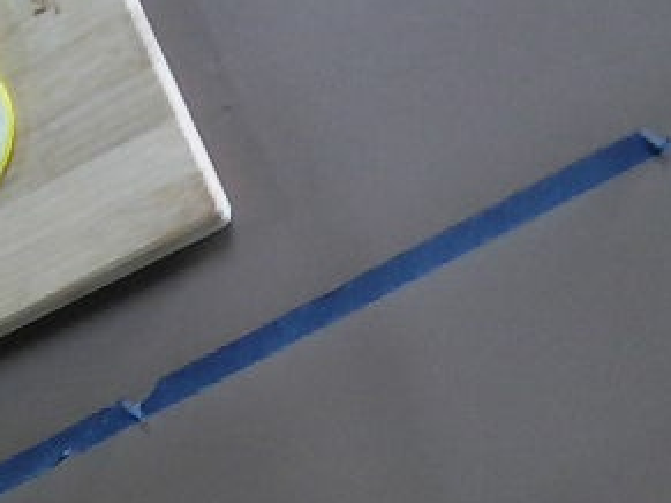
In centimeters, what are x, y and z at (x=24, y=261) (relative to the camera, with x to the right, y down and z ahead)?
(-10.3, 0.3, 34.6)

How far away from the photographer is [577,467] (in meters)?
0.344

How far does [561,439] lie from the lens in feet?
1.133

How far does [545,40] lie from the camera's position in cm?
35.8

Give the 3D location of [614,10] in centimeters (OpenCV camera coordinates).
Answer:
(8.6, -7.5, 35.7)

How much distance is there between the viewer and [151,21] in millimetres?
367

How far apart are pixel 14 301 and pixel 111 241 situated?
0.039 meters

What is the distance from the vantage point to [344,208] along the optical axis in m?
0.357

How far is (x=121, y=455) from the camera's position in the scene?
1.160 feet

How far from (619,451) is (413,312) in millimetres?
77

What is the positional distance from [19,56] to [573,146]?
18.2cm

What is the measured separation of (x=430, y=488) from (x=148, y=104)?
6.07 inches

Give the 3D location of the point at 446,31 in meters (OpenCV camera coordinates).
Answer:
(0.035, -0.070, 0.360)

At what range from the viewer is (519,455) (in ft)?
1.134

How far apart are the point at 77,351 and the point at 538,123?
16.9cm

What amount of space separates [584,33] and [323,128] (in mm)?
86

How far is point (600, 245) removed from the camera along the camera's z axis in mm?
351

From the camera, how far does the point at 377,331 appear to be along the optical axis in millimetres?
352
